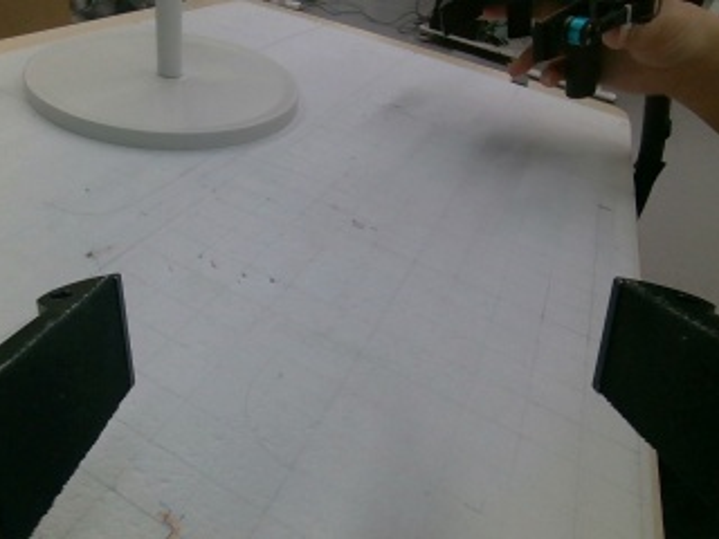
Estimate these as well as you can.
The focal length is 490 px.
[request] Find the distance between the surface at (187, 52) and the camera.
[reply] About 43.4cm.
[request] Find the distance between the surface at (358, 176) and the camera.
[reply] About 35.0cm.
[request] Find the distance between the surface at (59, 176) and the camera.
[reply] About 27.2cm.
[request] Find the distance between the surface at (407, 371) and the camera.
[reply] About 21.8cm.
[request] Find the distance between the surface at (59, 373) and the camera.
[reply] About 6.8cm.
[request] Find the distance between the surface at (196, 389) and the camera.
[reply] About 18.5cm.
